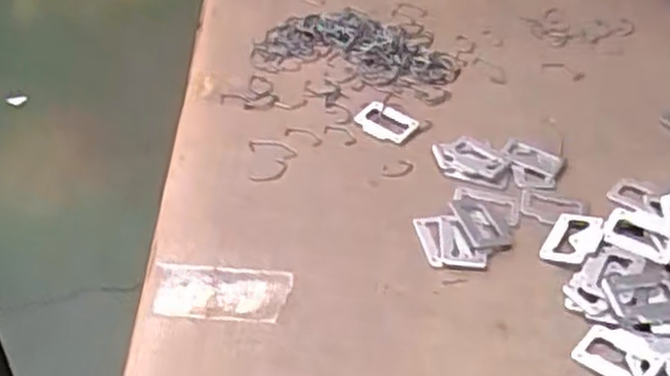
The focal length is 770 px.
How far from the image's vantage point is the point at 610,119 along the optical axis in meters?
0.709

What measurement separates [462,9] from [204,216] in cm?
43.2

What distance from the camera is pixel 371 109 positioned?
683 mm

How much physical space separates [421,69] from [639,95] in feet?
0.718

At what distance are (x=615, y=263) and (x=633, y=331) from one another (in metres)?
0.061

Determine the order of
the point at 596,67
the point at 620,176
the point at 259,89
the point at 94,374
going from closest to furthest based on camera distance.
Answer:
the point at 620,176
the point at 259,89
the point at 596,67
the point at 94,374

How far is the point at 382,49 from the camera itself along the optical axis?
76.4 centimetres

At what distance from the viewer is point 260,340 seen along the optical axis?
49.0cm

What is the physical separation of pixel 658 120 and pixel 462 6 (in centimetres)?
25.7

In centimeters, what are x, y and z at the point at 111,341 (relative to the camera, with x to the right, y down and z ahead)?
(-43.0, 29.6, 149.4)

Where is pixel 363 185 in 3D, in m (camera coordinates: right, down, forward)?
(0.022, -0.002, 0.605)

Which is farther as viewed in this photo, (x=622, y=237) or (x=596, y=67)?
(x=596, y=67)

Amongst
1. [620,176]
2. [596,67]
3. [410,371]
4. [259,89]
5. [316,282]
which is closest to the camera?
[410,371]

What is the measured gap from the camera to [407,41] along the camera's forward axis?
77.9 centimetres

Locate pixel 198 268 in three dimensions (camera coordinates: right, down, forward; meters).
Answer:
(-0.092, 0.054, 0.521)

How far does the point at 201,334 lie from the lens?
1.604ft

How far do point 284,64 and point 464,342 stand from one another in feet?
1.156

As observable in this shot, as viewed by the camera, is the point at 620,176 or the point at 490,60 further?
the point at 490,60

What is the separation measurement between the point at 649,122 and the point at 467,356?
355 mm

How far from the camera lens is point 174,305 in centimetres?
49.9

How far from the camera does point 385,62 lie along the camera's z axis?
751 millimetres

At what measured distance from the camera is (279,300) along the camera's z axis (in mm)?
513

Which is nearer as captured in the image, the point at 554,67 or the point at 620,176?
the point at 620,176
